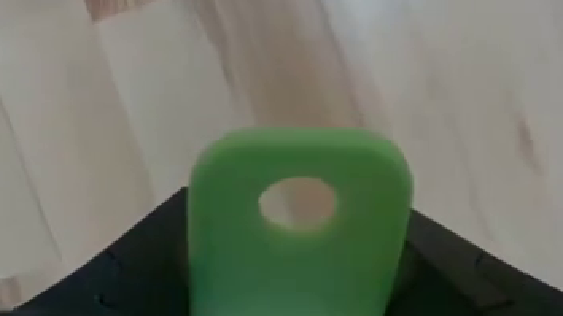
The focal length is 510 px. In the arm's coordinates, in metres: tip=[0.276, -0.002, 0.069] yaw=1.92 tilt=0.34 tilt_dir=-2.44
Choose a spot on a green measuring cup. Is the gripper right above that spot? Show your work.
Green measuring cup: pixel (298, 251)
Going straight down, the gripper lands at: (273, 210)
Gap right in the image ≈ 0.004 m
Gap up in the image ≈ 0.000 m
Image right, in the arm's axes = (cos(yaw), sin(yaw)) = (cos(1.92), sin(1.92)) = (-0.342, 0.940)
Image up, in the arm's axes = (-sin(yaw), cos(yaw)) = (-0.940, -0.342)
Move = gap right * image right + gap up * image up = 0.004 * (-0.342, 0.940) + 0.000 * (-0.940, -0.342) = (-0.001, 0.004) m
New position = tip + move = (0.276, -0.002) + (-0.001, 0.004) = (0.275, 0.002) m
Length of the move = sqrt((-0.001)^2 + 0.004^2) = 0.004 m
Lined up (within 0.02 m)? 0.004 < 0.02, so yes
